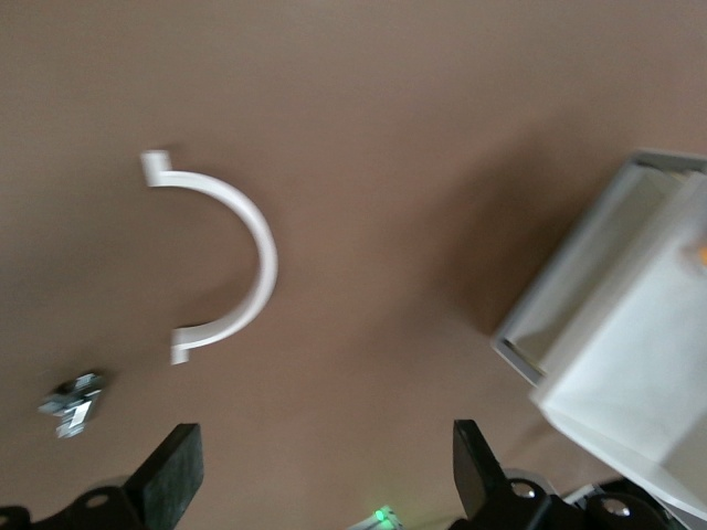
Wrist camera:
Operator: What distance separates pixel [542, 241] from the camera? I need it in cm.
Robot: That's 50.2 centimetres.
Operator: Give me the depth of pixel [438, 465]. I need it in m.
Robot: About 0.607 metres from the camera.
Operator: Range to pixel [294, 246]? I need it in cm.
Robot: Around 41.1 centimetres.
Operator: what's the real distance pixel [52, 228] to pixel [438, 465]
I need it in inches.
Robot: Straight line: 21.5 inches.
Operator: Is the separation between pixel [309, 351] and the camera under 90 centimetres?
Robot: Yes.
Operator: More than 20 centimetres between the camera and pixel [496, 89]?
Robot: Yes.
